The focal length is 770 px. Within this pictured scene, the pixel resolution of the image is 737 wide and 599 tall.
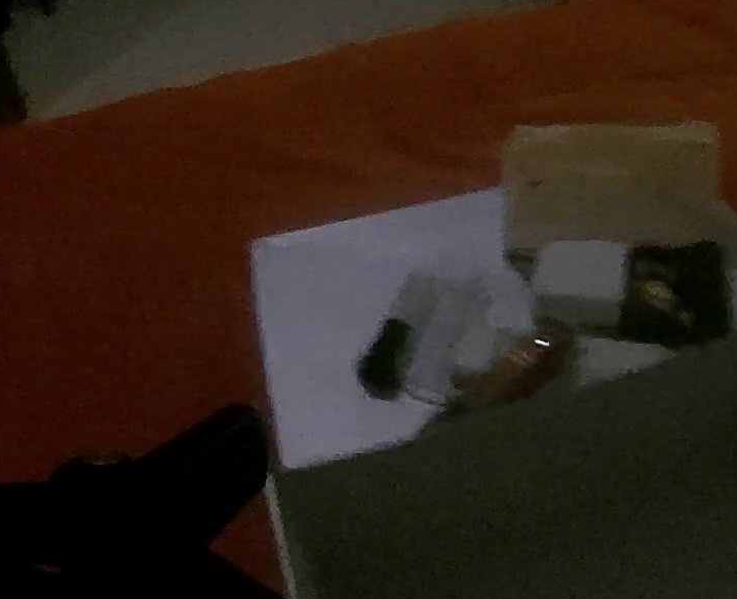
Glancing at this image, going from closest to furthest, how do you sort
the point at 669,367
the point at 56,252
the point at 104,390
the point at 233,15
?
1. the point at 669,367
2. the point at 104,390
3. the point at 56,252
4. the point at 233,15

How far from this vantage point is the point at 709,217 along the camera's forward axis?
0.47 meters

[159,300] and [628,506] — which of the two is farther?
[159,300]

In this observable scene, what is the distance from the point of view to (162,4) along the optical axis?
2.04 metres

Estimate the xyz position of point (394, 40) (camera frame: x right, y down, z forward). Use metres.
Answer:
(0.023, -0.281, 0.807)

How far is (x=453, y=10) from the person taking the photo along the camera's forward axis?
1.73 m

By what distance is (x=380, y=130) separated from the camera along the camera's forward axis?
0.70 m

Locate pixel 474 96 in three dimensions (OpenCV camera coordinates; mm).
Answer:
(99, -194, 716)

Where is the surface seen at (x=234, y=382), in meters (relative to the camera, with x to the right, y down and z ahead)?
(-0.094, 0.057, 0.529)

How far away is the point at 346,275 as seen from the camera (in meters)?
0.53

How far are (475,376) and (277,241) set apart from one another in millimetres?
199

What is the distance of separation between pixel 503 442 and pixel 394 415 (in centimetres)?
11.9

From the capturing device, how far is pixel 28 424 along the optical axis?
1.728 feet

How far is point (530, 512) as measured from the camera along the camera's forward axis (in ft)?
1.31

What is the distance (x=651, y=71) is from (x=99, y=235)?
1.814ft

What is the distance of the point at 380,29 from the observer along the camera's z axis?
5.685 ft

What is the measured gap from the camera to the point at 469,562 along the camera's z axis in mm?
410

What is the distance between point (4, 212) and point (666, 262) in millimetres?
607

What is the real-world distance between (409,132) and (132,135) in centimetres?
28.8

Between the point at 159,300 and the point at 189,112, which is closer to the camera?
the point at 159,300

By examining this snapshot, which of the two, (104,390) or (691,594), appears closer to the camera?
(691,594)

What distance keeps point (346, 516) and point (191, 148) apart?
472mm

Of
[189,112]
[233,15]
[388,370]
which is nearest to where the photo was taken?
[388,370]
